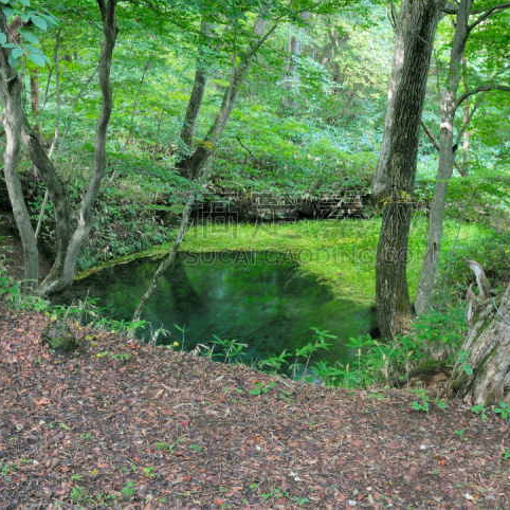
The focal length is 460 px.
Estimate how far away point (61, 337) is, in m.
3.115
